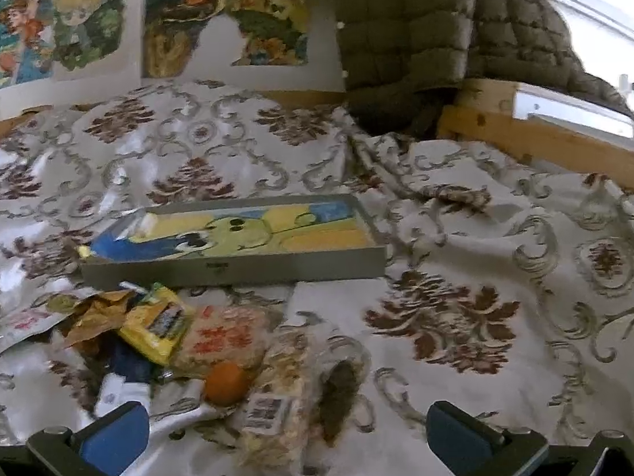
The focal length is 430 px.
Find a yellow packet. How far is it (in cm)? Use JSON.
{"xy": [156, 323], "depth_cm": 37.2}
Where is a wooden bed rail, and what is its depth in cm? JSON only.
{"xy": [529, 145], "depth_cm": 58.3}
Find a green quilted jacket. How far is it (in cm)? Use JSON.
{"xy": [437, 7], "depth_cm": 72.1}
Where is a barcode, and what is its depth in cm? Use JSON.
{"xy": [265, 414], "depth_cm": 26.4}
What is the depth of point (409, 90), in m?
0.863
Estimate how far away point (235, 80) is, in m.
1.241
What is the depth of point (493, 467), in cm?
7.0
